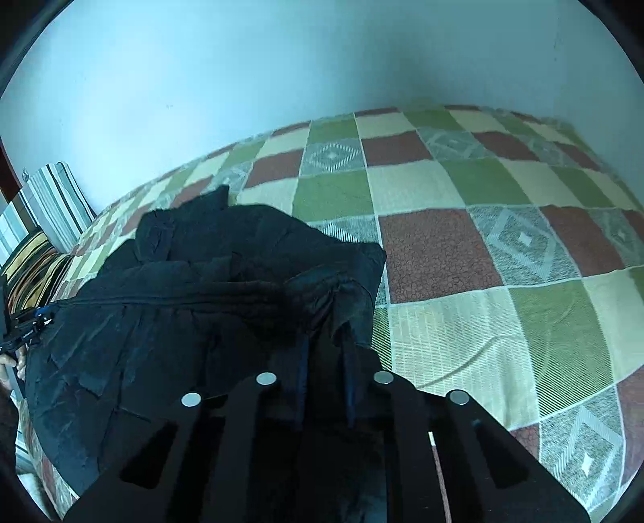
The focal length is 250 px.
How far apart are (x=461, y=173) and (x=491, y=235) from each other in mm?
108

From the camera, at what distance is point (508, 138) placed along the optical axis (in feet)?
0.921

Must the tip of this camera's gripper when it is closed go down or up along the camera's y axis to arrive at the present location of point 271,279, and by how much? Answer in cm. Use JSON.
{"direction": "up", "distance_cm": 3.0}

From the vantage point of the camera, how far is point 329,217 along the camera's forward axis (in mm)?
255

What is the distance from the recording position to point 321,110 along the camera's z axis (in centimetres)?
48.9

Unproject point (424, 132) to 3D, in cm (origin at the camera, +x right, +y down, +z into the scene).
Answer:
(15.9, -22.1, 33.1)

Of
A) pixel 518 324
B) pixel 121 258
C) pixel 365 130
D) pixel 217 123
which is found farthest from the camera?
pixel 217 123

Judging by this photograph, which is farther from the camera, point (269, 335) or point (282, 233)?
point (282, 233)

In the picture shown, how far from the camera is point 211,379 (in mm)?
131

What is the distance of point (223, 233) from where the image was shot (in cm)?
25.0

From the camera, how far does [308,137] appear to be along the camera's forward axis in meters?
0.417

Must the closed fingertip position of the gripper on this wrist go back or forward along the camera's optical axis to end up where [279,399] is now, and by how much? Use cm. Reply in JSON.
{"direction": "back", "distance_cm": 5.9}

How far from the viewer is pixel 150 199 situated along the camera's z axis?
49.7 cm

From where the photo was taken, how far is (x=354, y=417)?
0.063 metres

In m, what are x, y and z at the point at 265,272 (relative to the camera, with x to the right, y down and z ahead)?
(-0.044, 0.002, 0.180)

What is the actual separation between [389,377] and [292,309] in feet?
0.247

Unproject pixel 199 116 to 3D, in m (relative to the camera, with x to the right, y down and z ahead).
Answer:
(-0.338, -0.412, 0.505)

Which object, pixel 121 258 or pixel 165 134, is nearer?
pixel 121 258

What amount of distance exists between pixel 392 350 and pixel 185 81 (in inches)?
28.76

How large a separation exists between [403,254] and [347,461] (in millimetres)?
161

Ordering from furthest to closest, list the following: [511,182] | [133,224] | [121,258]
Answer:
[133,224], [121,258], [511,182]

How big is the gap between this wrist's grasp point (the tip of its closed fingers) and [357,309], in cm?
2.3

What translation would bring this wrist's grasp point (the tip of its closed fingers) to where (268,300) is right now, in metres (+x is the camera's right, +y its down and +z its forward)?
(-0.036, -0.018, 0.018)

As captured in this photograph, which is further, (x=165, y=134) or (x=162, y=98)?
(x=165, y=134)

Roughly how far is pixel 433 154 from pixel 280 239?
23.8 centimetres

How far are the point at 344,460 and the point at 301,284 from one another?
9.7cm

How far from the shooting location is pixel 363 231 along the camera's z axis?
0.755 ft
